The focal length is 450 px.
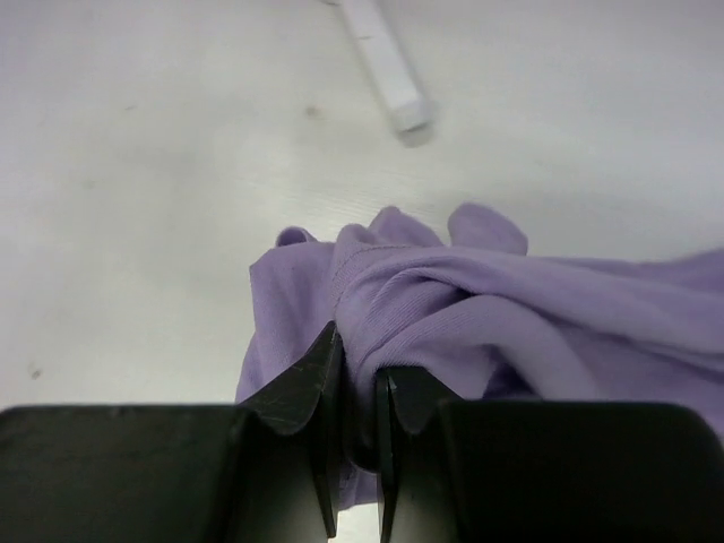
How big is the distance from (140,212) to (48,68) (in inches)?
8.43

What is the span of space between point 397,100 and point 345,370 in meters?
0.31

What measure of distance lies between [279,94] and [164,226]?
16.4 centimetres

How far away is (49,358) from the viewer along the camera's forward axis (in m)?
0.41

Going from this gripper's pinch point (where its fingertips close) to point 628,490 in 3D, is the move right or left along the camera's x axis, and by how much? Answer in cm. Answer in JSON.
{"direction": "right", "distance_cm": 1.8}

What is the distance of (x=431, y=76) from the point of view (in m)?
0.39

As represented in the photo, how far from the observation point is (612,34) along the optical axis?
0.37 metres

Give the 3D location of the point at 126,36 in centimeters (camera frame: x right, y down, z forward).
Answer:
(-24.4, -24.5, 46.4)

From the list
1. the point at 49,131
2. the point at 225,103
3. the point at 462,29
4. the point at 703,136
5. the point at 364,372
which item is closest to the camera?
the point at 364,372

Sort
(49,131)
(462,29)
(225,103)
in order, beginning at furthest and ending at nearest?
(49,131)
(225,103)
(462,29)

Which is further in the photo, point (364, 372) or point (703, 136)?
point (703, 136)

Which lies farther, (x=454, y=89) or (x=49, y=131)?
(x=49, y=131)

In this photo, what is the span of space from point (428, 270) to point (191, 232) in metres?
0.33

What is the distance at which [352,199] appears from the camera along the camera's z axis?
38.5 cm

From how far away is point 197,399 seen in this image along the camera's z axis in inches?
14.94

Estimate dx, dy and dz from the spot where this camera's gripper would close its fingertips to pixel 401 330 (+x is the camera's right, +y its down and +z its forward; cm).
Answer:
(1.2, -0.4, -2.7)

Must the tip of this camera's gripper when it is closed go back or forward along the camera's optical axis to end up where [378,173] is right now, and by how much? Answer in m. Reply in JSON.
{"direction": "forward", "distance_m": 0.235}

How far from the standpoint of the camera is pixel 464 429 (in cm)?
3.7

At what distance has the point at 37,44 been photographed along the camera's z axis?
48.5 centimetres

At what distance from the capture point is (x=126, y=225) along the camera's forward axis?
0.42 meters

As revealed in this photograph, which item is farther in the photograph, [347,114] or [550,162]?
[347,114]

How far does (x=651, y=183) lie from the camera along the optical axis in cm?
34.2

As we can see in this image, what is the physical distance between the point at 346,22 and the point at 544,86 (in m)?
0.19

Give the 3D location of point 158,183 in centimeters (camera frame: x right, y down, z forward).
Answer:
(-19.0, -8.2, 42.4)

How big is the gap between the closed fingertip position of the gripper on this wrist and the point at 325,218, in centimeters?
24.8

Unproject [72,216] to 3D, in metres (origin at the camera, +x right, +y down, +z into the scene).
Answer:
(-0.282, -0.052, 0.436)

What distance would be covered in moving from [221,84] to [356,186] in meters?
0.18
